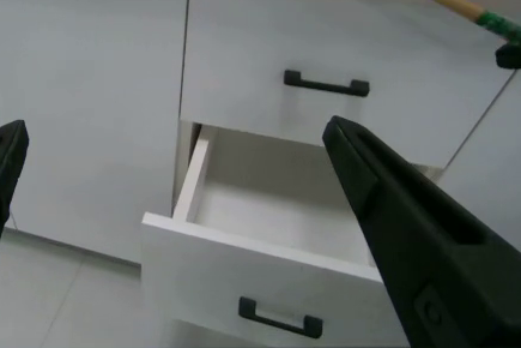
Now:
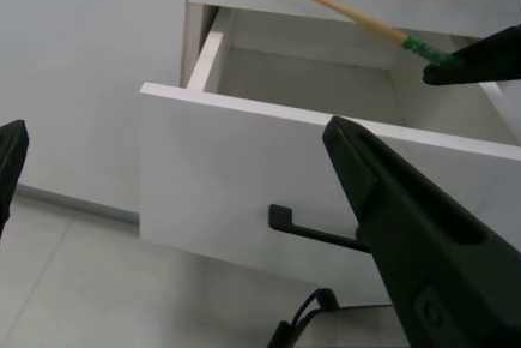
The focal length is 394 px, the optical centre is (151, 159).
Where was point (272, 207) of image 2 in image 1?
[241, 299]
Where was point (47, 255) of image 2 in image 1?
[60, 296]
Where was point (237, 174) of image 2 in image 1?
[215, 277]
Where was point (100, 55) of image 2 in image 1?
[108, 149]
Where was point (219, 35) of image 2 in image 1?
[205, 143]
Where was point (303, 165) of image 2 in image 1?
[262, 277]
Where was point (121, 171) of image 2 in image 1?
[125, 231]
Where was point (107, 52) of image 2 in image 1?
[114, 147]
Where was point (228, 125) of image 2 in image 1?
[207, 249]
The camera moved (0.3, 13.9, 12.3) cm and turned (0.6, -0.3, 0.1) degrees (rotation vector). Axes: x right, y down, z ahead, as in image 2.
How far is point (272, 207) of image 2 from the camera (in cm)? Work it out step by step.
In image 1: (241, 299)
Lens distortion: small
Corrected for the turn = (241, 299) rotated by (-0.6, 0.3, -0.1) degrees = (244, 304)
Shift in y = 304 - 207 = 97 px
Pixels from centre = 304 - 159 = 145 px
Depth = (focal length * move down - pixels from centre * move ahead) / shift = (394 * 13.9 - 145 * 12.3) / 97 = (5476.6 - 1783.5) / 97 = 3693.1 / 97 = 38.1 cm
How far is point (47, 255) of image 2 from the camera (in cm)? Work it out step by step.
In image 1: (60, 296)
Lens distortion: small
Corrected for the turn = (60, 296) rotated by (-0.6, 0.3, -0.1) degrees = (62, 301)
Shift in y = 301 - 255 = 46 px
Pixels from centre = 301 - 159 = 142 px
Depth = (focal length * move down - pixels from centre * move ahead) / shift = (394 * 13.9 - 142 * 12.3) / 46 = (5476.6 - 1746.6) / 46 = 3730 / 46 = 81.1 cm
